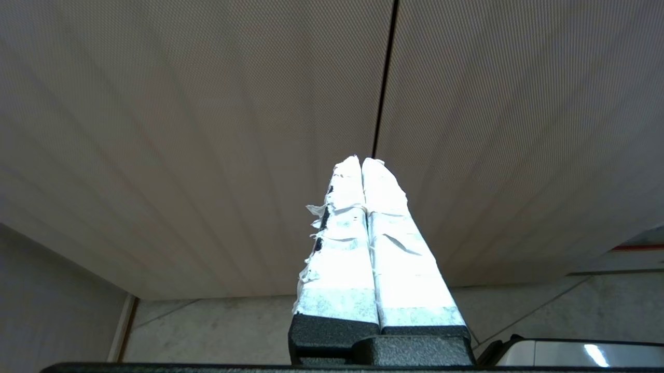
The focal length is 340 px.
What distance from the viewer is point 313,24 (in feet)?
0.803

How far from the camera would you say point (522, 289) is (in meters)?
0.820

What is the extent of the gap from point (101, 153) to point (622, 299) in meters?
1.084

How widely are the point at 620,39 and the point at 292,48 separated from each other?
258 mm

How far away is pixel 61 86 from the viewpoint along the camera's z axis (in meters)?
0.279

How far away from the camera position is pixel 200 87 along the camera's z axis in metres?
0.285

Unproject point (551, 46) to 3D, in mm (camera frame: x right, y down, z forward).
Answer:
(176, -116, 268)

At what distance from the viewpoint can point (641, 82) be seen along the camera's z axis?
298 millimetres

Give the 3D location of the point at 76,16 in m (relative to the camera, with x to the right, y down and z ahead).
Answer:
(-0.179, -0.122, 0.233)

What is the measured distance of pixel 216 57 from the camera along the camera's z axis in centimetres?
26.3

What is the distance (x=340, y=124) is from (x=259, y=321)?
63.5 cm

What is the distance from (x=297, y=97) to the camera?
0.976ft

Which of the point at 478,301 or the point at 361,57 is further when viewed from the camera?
the point at 478,301

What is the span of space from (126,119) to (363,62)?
223 mm

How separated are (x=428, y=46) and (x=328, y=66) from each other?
0.261 ft

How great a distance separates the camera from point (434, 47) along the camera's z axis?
26.4cm

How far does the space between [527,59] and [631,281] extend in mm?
861

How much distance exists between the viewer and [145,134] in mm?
328

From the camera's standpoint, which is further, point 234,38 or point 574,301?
point 574,301

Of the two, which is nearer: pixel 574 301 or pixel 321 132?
pixel 321 132

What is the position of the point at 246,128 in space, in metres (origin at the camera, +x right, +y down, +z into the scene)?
(-0.084, -0.061, 0.328)
